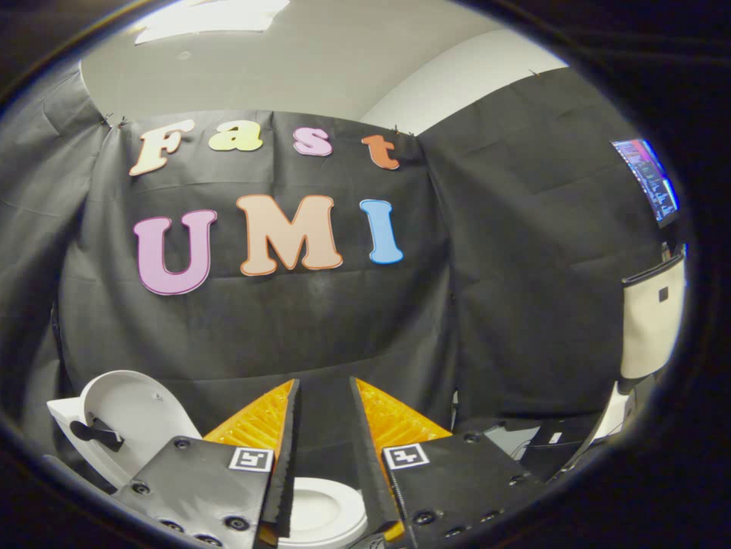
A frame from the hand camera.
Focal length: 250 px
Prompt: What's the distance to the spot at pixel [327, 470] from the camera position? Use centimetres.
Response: approximately 60.0 centimeters

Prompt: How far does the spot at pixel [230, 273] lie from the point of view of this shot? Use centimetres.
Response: approximately 63.3 centimeters

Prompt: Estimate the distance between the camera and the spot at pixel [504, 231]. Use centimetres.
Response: approximately 88.1 centimeters

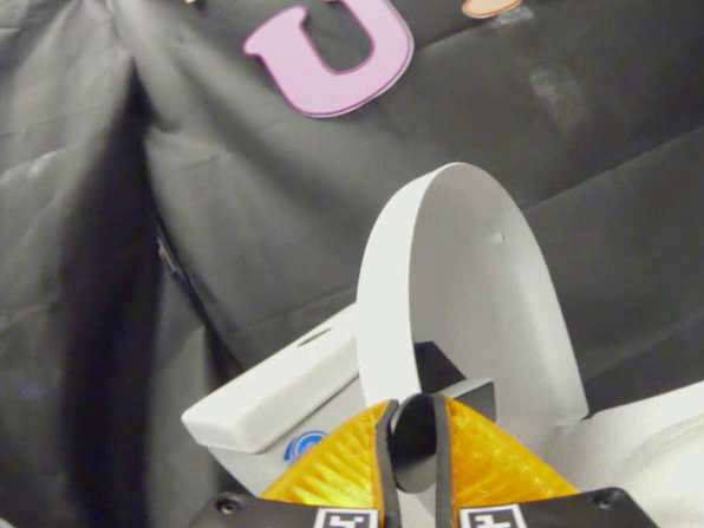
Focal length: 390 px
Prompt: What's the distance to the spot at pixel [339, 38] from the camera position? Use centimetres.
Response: approximately 56.1 centimeters

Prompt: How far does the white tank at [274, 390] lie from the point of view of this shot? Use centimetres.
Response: approximately 25.9 centimeters

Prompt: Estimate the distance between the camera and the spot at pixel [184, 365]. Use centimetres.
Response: approximately 64.4 centimeters

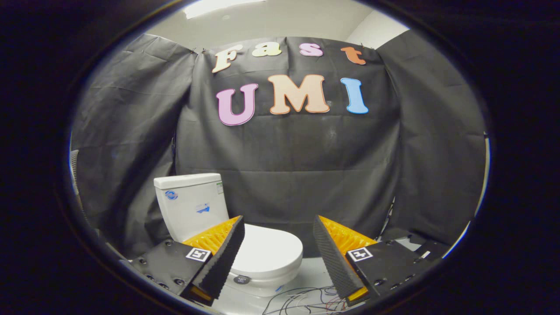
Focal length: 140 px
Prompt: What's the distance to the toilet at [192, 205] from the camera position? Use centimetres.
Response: approximately 49.3 centimeters

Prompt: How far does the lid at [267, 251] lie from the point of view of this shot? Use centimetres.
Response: approximately 37.8 centimeters

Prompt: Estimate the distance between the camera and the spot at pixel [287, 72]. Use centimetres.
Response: approximately 69.0 centimeters

